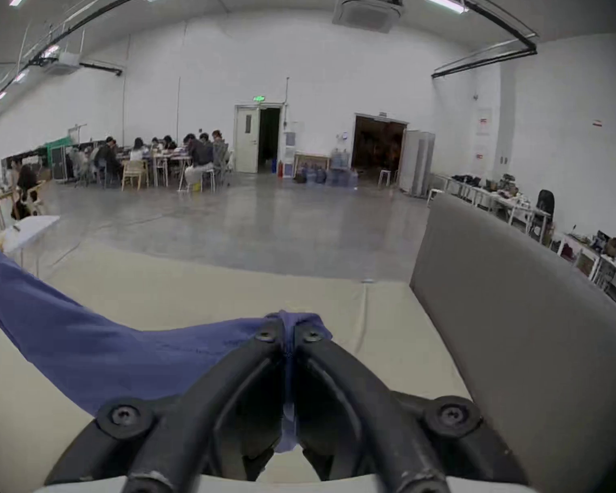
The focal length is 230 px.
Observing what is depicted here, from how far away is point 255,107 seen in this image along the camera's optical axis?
5703 mm

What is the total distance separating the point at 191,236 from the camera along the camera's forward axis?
251.8 centimetres

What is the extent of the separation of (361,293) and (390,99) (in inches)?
263.77

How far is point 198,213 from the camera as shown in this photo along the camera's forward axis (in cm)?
324.8

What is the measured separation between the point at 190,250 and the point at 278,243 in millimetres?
996

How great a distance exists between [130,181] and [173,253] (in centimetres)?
415.8

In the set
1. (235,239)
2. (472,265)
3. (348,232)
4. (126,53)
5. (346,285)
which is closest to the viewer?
(472,265)

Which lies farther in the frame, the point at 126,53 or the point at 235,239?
the point at 126,53

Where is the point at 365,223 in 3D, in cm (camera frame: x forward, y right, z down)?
(364.7, 93.4, -36.4)

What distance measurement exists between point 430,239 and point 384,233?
2403 millimetres

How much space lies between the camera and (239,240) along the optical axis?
2620 millimetres

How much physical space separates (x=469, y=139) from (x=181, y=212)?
27.775 feet

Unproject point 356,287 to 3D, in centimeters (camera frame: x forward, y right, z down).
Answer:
(113.3, 24.2, 20.5)

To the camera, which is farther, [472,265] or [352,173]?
[352,173]

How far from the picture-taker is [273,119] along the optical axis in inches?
238.06

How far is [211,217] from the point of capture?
123.85 inches

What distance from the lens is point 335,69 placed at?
5.197m

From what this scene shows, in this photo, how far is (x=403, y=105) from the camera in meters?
5.619

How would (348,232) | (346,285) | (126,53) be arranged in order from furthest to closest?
(126,53)
(348,232)
(346,285)

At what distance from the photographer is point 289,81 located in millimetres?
5360

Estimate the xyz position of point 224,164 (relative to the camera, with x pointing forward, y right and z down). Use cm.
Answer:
(474.8, -188.3, -185.6)

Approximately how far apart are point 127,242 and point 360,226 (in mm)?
3240

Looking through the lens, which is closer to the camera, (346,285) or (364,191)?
(346,285)
